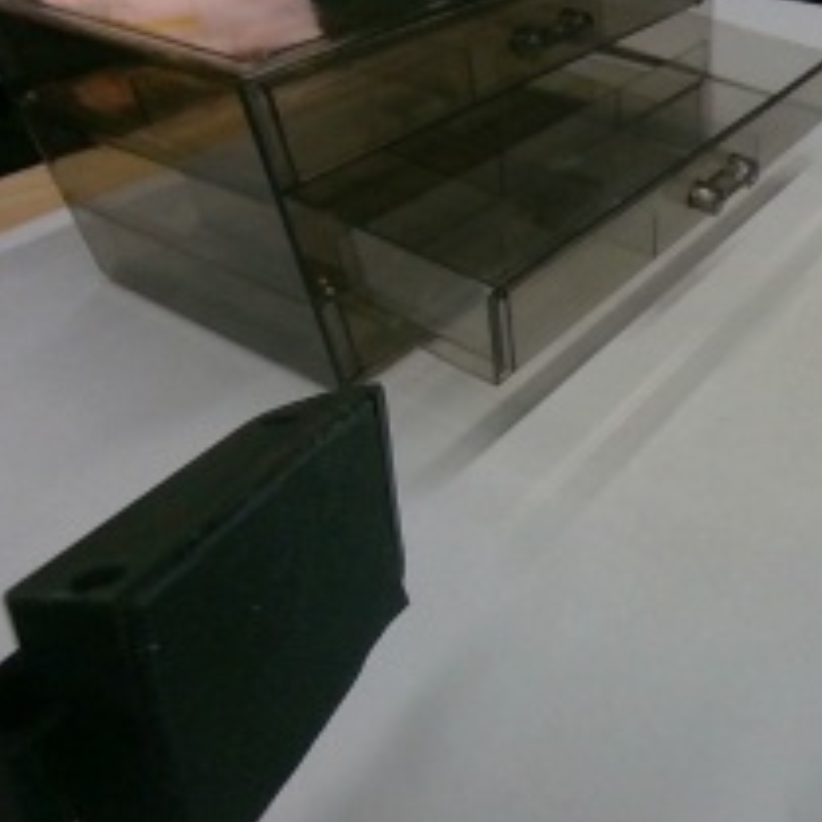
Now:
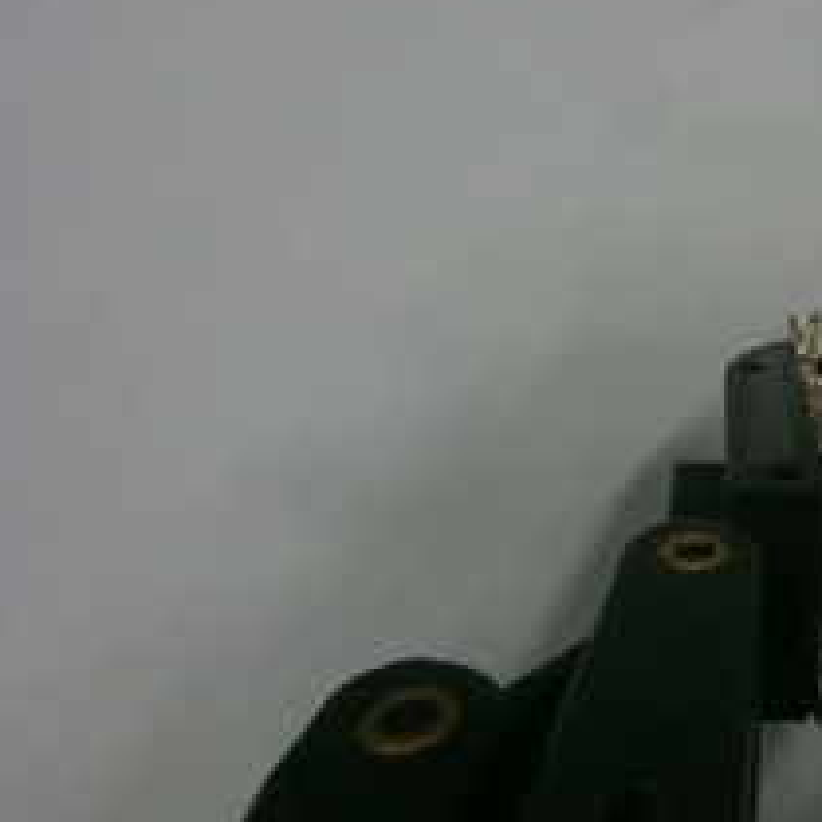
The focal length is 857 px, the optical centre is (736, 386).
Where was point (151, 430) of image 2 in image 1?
out of view
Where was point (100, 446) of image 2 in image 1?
out of view
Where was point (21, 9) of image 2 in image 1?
out of view
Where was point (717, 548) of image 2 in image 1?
on the gripper
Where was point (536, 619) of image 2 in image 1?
out of view
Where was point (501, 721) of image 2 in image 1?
on the gripper
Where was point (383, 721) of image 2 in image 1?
on the gripper
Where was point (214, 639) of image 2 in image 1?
out of view
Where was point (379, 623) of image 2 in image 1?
out of view
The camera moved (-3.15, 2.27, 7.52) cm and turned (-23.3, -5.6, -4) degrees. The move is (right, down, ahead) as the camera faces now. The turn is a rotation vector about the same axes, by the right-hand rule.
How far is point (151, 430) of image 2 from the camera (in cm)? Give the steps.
In image 1: out of view, so can't triangulate
Depth ≈ 12.3 cm
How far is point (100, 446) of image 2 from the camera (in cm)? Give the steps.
In image 1: out of view, so can't triangulate
Depth ≈ 12.2 cm
